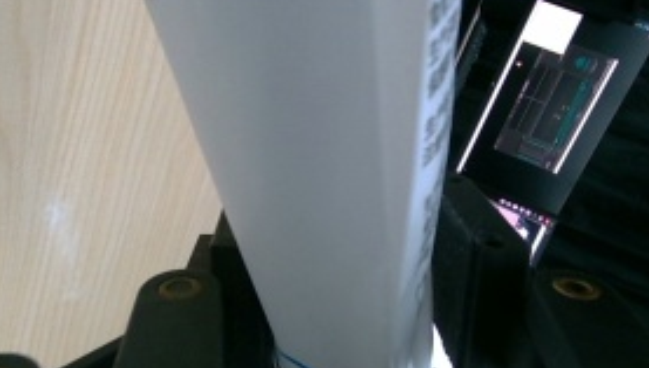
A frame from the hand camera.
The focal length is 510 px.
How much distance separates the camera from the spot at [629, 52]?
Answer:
116.3 cm
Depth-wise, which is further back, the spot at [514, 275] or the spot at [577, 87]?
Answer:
The spot at [577, 87]
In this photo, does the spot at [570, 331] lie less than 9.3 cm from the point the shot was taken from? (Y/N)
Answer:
Y
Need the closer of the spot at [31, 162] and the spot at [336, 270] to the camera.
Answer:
The spot at [336, 270]
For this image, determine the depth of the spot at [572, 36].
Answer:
116.9 cm
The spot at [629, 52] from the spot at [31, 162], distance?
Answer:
127.1 cm
